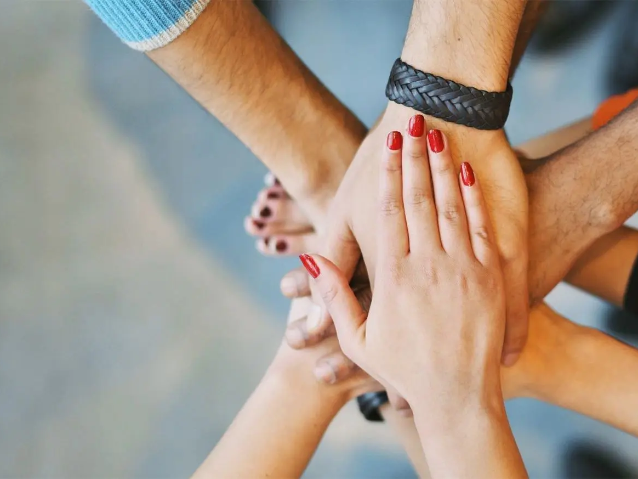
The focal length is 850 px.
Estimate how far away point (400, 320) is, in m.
0.465
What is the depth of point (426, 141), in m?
0.475
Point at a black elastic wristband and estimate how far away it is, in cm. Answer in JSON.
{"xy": [448, 98], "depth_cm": 47.1}
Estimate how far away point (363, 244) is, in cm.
49.8
